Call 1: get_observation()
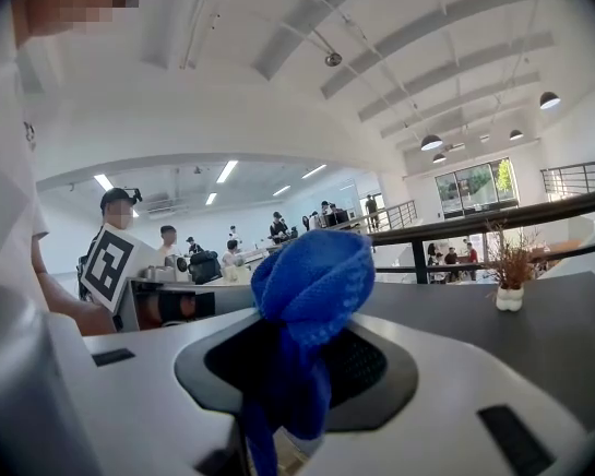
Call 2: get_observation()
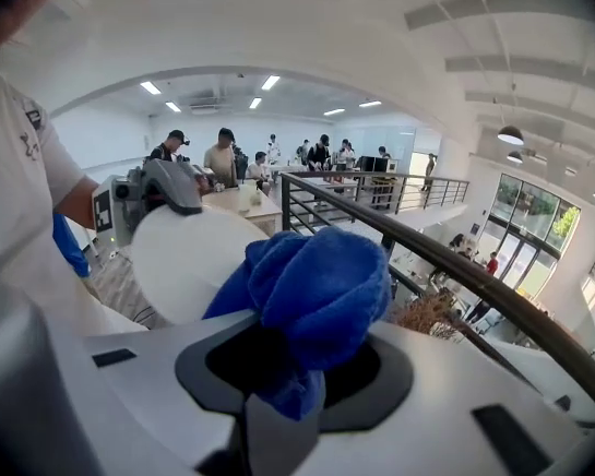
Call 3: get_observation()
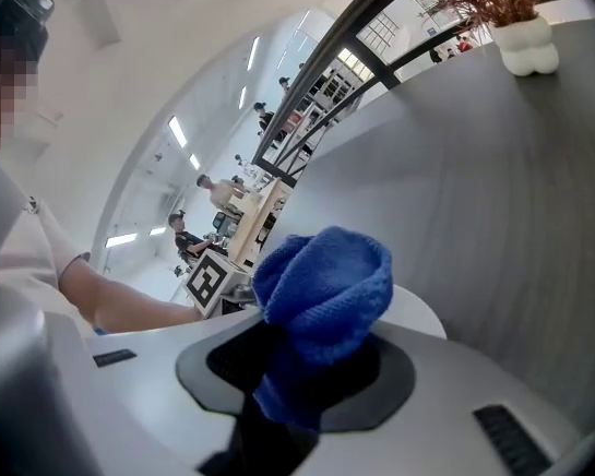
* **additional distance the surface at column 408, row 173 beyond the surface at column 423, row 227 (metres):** 0.05
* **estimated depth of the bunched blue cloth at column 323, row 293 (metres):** 0.08
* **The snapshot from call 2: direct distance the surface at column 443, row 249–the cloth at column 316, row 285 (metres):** 0.67
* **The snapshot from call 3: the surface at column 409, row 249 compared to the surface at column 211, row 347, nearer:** surface at column 211, row 347
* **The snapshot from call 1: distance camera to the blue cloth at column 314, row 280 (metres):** 0.08
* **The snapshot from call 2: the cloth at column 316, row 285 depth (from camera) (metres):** 0.08
